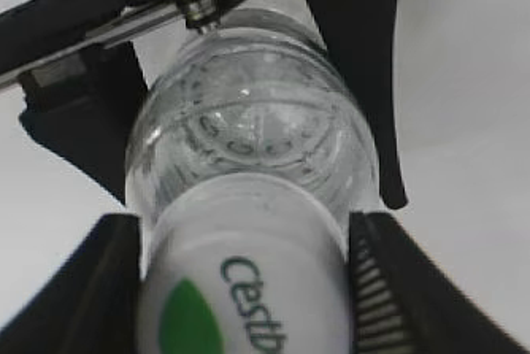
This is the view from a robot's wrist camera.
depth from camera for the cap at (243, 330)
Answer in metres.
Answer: 0.106 m
